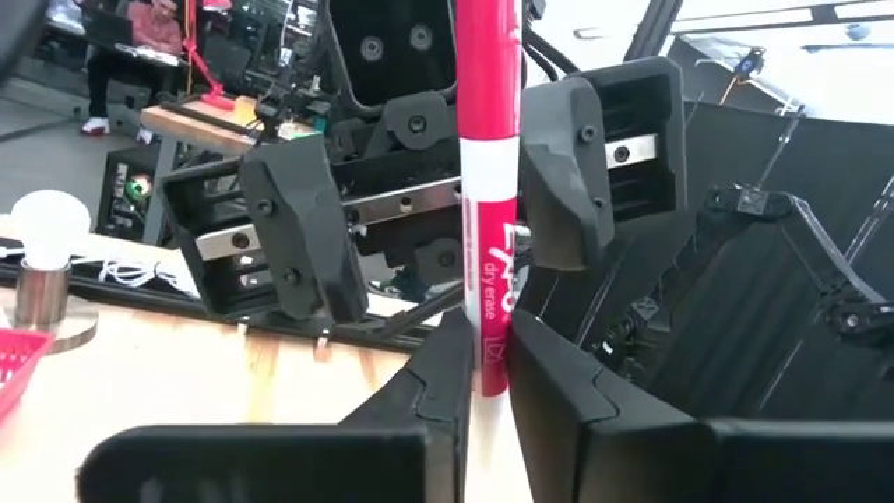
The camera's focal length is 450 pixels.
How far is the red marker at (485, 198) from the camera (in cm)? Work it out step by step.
Physical size ≈ 1.1 cm
Edges: (461, 198), (516, 198)
Size in the image = 516 - 461 = 55 px
Depth = focal length × physical size / size in the image = 450 × 1.1 / 55 = 9.0 cm
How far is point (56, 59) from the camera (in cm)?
346.7
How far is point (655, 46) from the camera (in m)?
0.608
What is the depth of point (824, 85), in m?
3.291
